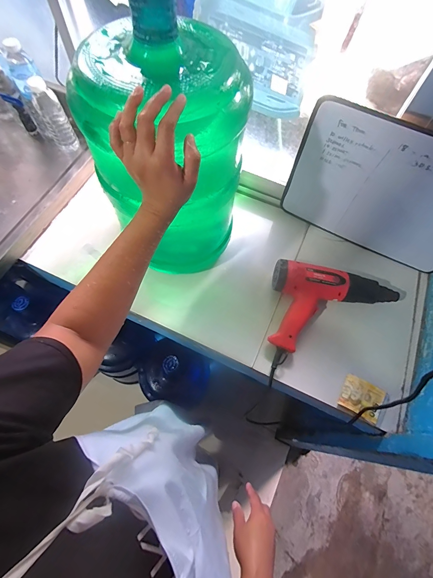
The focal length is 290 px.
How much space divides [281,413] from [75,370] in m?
1.126

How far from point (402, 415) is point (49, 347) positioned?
615 millimetres

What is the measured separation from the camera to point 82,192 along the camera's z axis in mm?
743

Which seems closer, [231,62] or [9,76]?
[231,62]

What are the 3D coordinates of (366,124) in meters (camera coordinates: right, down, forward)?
(0.259, -0.284, 0.506)

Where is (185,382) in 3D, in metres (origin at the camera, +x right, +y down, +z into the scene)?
(-0.108, 0.330, 1.033)

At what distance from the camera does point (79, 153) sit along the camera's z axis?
72.3 cm

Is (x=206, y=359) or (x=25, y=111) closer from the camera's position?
(x=25, y=111)

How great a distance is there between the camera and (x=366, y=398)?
557 millimetres

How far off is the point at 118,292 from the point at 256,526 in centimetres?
43.4

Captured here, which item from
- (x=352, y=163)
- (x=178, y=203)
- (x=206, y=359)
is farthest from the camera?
(x=206, y=359)

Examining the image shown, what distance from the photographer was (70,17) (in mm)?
586

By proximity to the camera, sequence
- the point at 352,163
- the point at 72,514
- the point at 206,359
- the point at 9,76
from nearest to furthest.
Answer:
1. the point at 72,514
2. the point at 352,163
3. the point at 9,76
4. the point at 206,359

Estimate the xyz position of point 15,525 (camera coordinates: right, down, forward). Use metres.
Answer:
(-0.120, 0.141, 0.175)

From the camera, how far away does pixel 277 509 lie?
46.68 inches

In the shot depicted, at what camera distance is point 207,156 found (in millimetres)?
392

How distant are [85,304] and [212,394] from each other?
3.184 feet

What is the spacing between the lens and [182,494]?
0.286m

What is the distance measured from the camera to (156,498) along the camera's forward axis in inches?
9.93

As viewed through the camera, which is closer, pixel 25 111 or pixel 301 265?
pixel 301 265

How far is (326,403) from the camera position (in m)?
0.566

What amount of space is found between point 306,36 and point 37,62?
0.655 meters

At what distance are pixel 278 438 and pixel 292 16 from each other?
1.328 m
